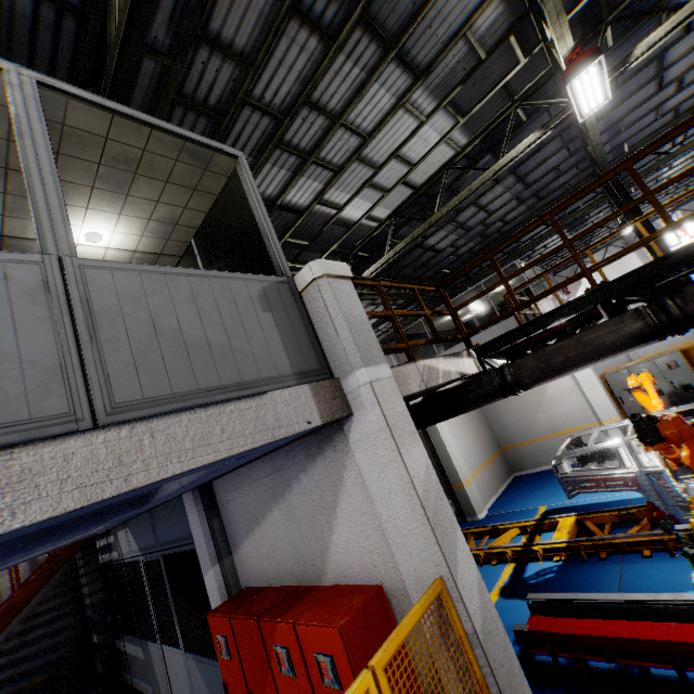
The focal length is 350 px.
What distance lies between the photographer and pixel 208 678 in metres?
5.81

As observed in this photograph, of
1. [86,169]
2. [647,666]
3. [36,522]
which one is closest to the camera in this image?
[36,522]

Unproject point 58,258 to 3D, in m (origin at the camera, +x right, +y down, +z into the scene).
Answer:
(-1.90, -0.58, 2.29)

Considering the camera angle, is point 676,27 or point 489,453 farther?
point 489,453

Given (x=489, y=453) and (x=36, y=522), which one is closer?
(x=36, y=522)

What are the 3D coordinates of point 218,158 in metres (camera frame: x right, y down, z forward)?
(-1.51, -2.21, 4.08)

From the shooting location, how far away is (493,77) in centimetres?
721

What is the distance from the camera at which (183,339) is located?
2623mm

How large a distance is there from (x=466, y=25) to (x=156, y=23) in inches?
192

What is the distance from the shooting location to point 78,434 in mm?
1920

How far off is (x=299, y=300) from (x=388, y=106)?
547 cm

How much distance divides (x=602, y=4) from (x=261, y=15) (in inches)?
256

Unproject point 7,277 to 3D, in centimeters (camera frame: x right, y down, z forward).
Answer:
(-201, -41, 205)

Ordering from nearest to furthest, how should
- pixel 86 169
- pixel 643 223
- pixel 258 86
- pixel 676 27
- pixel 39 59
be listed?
pixel 86 169
pixel 39 59
pixel 258 86
pixel 676 27
pixel 643 223

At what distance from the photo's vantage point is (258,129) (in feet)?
20.5

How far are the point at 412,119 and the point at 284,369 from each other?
22.6 ft

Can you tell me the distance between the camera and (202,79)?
5148mm

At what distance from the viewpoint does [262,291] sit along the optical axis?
3406 millimetres

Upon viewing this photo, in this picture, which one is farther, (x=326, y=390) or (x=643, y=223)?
(x=643, y=223)

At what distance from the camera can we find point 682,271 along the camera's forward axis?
227 inches

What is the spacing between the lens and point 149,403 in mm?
2264

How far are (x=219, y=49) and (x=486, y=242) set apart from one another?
1353 cm

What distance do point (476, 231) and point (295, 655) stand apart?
1444cm
